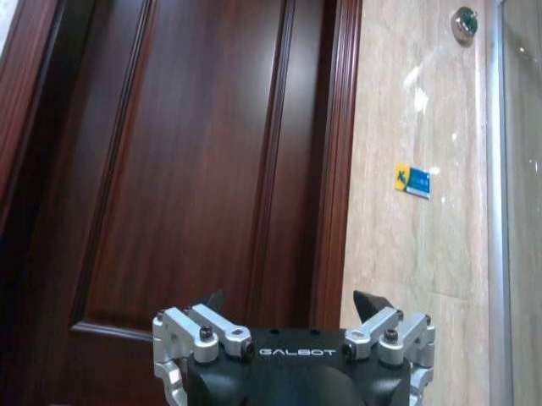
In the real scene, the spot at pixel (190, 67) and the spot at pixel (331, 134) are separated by 444 mm, point to point.
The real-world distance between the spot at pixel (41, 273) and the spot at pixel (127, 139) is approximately 315 mm.
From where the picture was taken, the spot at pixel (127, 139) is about 744 mm away.
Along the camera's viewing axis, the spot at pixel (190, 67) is 818 mm out.
